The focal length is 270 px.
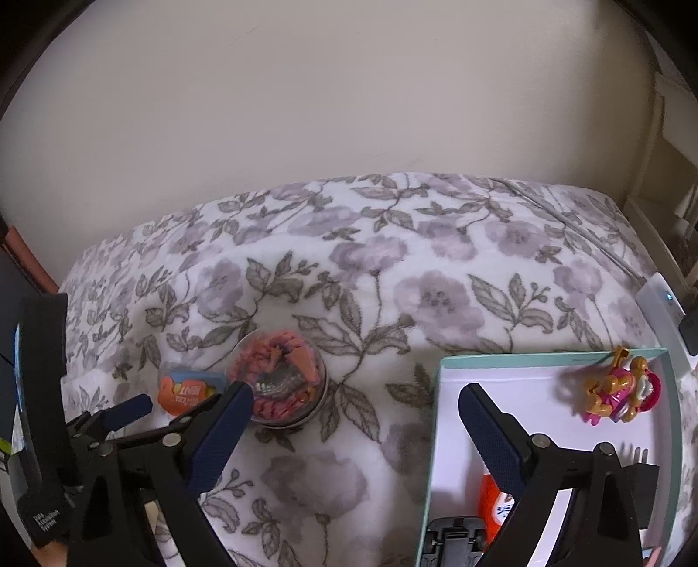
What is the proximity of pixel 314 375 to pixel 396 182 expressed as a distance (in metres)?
0.265

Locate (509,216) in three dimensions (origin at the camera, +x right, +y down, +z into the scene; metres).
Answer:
(0.175, -0.102, 0.254)

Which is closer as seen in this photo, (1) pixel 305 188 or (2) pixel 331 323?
(2) pixel 331 323

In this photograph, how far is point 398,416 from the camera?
164mm

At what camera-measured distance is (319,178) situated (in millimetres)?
354

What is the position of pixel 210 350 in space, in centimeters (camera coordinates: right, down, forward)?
(-12.8, 3.9, 21.4)

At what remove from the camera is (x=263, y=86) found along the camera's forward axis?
0.249m

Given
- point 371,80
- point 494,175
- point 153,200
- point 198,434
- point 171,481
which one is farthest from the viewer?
point 153,200

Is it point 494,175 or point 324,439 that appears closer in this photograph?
point 324,439

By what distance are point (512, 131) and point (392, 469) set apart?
41.1 cm

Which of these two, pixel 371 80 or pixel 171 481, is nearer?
pixel 171 481

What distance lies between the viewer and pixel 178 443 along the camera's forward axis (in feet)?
0.202

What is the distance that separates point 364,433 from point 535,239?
249 mm

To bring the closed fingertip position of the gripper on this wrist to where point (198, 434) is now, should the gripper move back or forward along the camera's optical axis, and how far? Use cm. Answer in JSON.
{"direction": "back", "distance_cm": 6.1}

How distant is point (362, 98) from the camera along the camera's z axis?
0.863 ft

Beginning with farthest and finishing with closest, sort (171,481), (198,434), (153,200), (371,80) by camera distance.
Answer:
(153,200)
(371,80)
(198,434)
(171,481)

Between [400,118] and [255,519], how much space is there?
43.3 centimetres

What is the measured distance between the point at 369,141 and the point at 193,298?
0.291 metres

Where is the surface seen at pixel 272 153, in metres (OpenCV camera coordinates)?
(-0.118, -0.222, 0.329)

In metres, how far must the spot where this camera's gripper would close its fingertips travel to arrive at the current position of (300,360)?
0.050

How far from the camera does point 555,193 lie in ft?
0.894

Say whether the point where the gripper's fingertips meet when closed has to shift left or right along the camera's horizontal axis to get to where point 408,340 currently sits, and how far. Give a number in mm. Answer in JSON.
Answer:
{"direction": "right", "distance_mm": 39}

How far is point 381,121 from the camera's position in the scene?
286mm

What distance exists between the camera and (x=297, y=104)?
273 millimetres

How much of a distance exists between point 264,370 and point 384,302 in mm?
106

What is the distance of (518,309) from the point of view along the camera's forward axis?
0.192m

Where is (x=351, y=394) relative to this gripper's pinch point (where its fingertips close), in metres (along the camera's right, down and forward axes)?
(-0.002, 0.023, 0.048)
